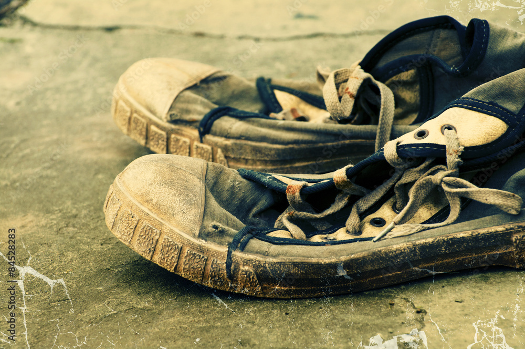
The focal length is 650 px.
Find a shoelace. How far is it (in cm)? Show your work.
Pixel: (398, 182)
Edges: (276, 220), (516, 195)
Size in pixels = √((516 - 276)² + (220 - 195)²) = 241 px
Physical size ≈ 12.0 cm
Distance from the camera = focal length × physical size / size in pixels = 650 × 12.0 / 241 = 32.4 cm
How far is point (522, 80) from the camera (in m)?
0.32
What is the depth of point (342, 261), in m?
0.31
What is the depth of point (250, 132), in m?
0.41
